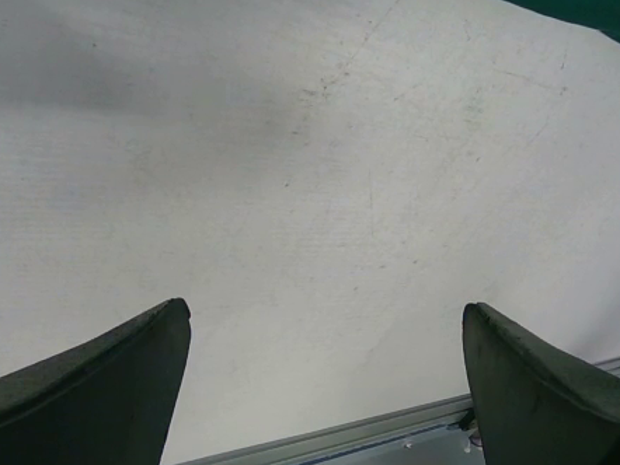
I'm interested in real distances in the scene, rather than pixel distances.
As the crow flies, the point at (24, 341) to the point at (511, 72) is 9.4 inches.
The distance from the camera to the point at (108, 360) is 4.0 inches.
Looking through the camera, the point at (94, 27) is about 6.3 inches away.
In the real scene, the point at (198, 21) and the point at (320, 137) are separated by 2.8 inches, point to point.
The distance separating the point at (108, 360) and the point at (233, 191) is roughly 5.1 inches.
